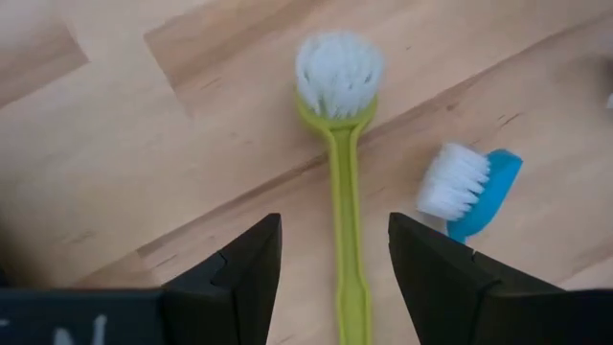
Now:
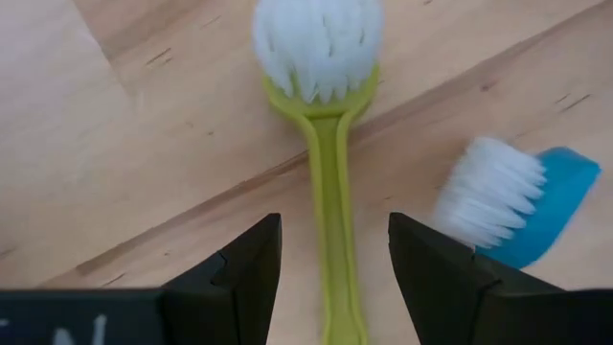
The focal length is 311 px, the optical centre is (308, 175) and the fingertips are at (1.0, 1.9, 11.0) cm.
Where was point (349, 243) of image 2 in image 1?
[357, 228]
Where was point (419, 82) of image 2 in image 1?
[404, 103]
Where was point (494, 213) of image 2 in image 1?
[458, 194]
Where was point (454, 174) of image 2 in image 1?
[430, 170]
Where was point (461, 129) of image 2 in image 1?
[433, 138]
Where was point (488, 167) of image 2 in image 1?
[454, 163]
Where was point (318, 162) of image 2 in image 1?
[336, 163]
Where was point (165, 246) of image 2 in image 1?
[208, 232]
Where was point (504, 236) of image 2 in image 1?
[465, 210]
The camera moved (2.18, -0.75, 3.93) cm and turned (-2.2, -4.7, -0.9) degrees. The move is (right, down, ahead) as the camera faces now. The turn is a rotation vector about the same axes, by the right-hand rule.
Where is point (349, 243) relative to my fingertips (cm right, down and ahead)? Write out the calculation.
Match in image 1: (357, 228)
Lens distortion: small
Corrected for the turn = (357, 228) rotated by (2.2, 4.7, 0.9) degrees = (382, 218)
Parallax in x = 382 - 349 = 33 px
Pixels from centre = 382 - 308 = 74 px
Depth = (focal length × move right - pixels from centre × move ahead) / parallax = (311 × 2.18 - 74 × 3.93) / 33 = (677.98 - 290.82) / 33 = 387.16 / 33 = 11.7 cm
Right of the camera = (x - centre x) × depth / focal length = (349 - 308) × 11.7 / 311 = 1.5 cm
Down from the camera = (y - centre y) × depth / focal length = (243 - 175) × 11.7 / 311 = 2.6 cm
Offset = (right, down, depth) - fingertips = (1.5, 2.6, 11.7) - (1.0, 1.9, 11.0) = (0.5, 0.7, 0.7) cm
Is that point where the fingertips would close? yes
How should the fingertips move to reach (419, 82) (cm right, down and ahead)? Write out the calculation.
Match in image 1: (404, 103)
Lens distortion: small
Corrected for the turn = (404, 103) rotated by (2.2, 4.7, 0.9) degrees = (435, 90)
Parallax in x = 435 - 419 = 16 px
Pixels from centre = 435 - 308 = 127 px
Depth = (focal length × move right - pixels from centre × move ahead) / parallax = (311 × 2.18 - 127 × 3.93) / 16 = (677.98 - 499.11) / 16 = 178.87 / 16 = 11.2 cm
Right of the camera = (x - centre x) × depth / focal length = (419 - 308) × 11.2 / 311 = 4.0 cm
Down from the camera = (y - centre y) × depth / focal length = (82 - 175) × 11.2 / 311 = -3.3 cm
Offset = (right, down, depth) - fingertips = (4.0, -3.3, 11.2) - (1.0, 1.9, 11.0) = (3.0, -5.2, 0.2) cm
Is that point where the fingertips would close? no
